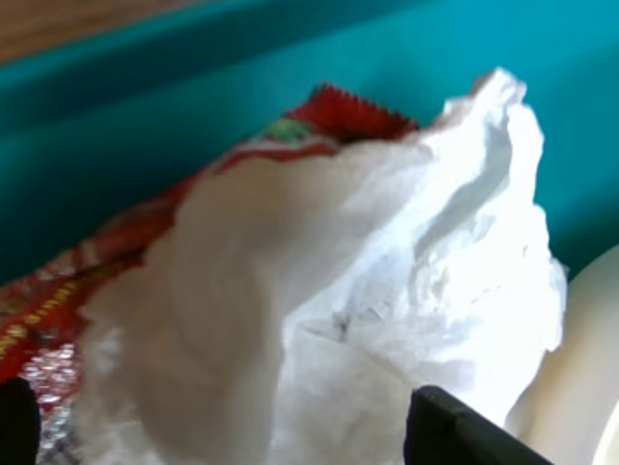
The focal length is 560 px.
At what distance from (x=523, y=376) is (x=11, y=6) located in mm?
145

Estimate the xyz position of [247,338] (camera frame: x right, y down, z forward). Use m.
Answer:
(-0.011, 0.019, 0.098)

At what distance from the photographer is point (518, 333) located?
0.403 feet

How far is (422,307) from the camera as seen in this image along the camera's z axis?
0.111 metres

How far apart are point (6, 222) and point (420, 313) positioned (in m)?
0.103

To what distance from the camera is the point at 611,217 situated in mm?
163

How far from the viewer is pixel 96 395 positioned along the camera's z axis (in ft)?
0.340

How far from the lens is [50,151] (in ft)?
0.432

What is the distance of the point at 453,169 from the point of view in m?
0.111

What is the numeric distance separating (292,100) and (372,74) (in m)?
0.021

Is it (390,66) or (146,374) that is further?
(390,66)

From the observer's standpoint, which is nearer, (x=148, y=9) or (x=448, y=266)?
(x=448, y=266)

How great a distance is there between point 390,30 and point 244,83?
0.127 ft

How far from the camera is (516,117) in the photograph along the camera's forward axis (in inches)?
4.44

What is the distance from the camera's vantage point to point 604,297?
14.1cm

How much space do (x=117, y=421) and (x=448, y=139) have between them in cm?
8.2

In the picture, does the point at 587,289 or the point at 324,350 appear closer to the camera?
the point at 324,350

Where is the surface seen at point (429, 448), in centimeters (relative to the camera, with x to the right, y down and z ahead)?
(1.8, 3.3, 9.1)

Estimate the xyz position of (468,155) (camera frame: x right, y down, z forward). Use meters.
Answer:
(0.030, -0.015, 0.112)

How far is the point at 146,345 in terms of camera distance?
104 millimetres
